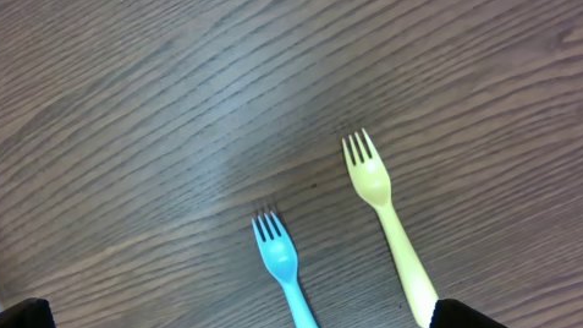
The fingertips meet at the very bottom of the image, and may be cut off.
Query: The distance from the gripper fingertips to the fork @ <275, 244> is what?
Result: 20.3 centimeters
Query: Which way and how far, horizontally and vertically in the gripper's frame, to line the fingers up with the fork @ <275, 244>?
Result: right 2.9 centimeters, down 9.6 centimeters
